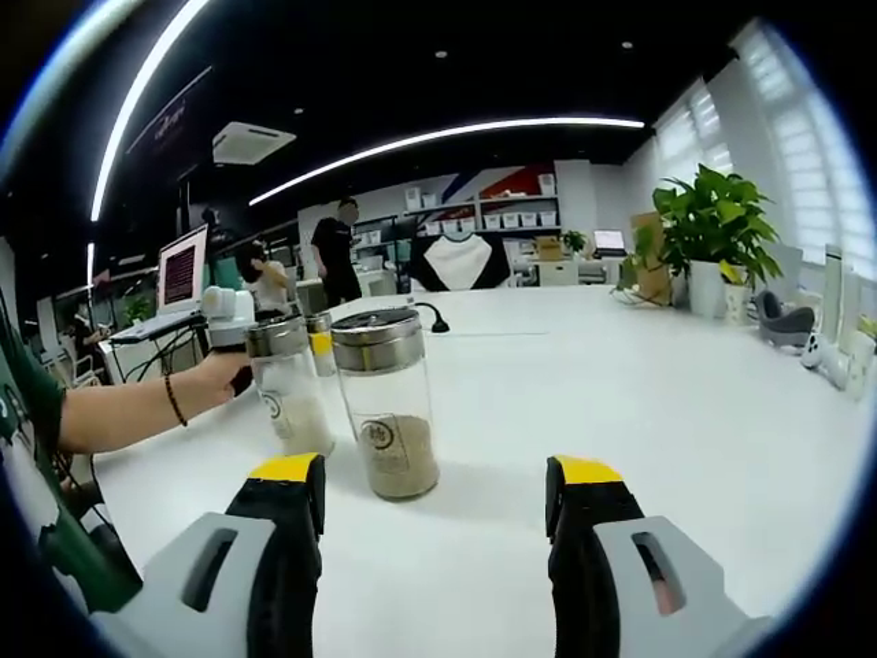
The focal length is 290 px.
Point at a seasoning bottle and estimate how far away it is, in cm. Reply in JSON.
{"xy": [378, 343], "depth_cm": 14.4}
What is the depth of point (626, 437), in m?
0.19
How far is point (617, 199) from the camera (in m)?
3.88
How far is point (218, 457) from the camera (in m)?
0.21
